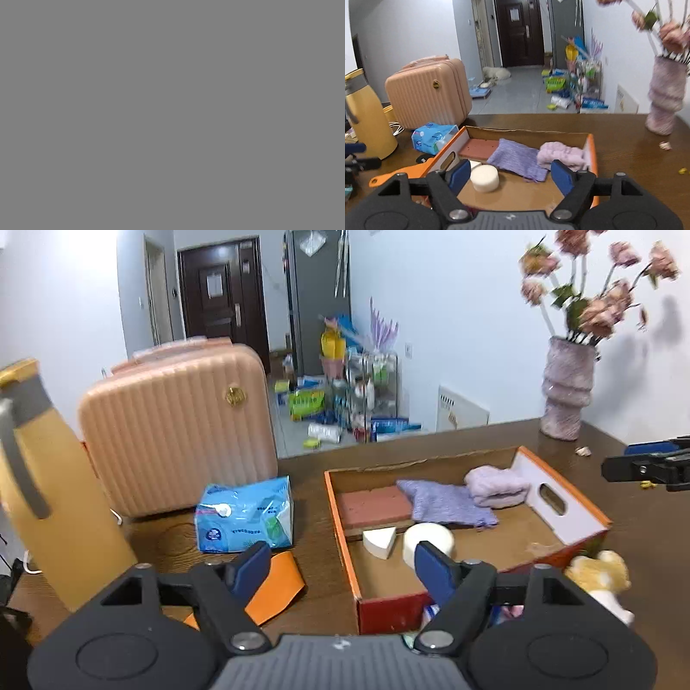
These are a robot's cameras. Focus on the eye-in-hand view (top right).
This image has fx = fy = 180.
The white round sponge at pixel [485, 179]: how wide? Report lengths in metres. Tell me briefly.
Approximately 0.06 meters.

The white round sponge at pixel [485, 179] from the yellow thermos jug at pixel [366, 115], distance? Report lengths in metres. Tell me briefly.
Approximately 0.43 meters.

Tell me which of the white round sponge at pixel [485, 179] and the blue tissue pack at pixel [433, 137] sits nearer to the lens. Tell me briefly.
Looks like the white round sponge.

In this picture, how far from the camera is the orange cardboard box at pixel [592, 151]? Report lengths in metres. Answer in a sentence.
It's 0.33 meters away.

